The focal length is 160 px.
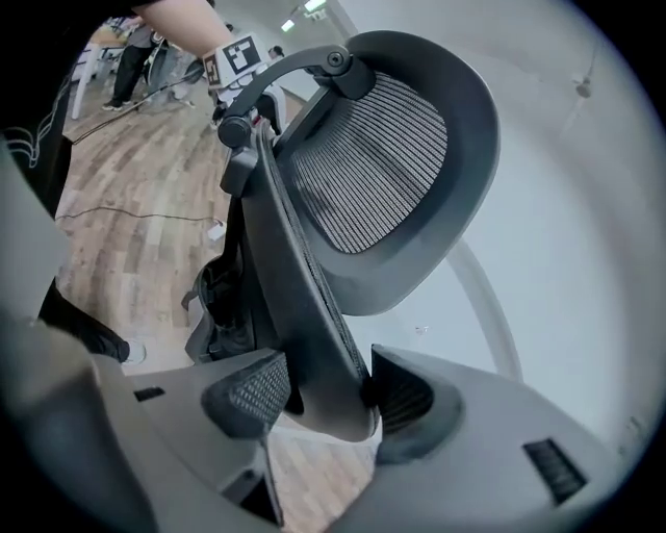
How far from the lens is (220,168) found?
1493 millimetres

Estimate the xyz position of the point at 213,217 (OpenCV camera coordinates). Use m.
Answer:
(-1.051, -0.436, 1.165)

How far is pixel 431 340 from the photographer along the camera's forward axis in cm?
99.8

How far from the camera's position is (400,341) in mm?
1127

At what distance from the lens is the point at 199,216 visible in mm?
1041

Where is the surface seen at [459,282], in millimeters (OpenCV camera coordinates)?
(902, 117, 937)

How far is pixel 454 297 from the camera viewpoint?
94.8cm

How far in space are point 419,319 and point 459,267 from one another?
48.2 centimetres

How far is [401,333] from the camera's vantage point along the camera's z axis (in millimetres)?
1135

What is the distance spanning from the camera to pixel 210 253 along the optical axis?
1015mm

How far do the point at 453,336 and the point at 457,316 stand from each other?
149 mm

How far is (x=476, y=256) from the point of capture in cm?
81.7

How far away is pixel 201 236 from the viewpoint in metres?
0.997

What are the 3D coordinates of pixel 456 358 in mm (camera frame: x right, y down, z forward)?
(901, 674, 870)
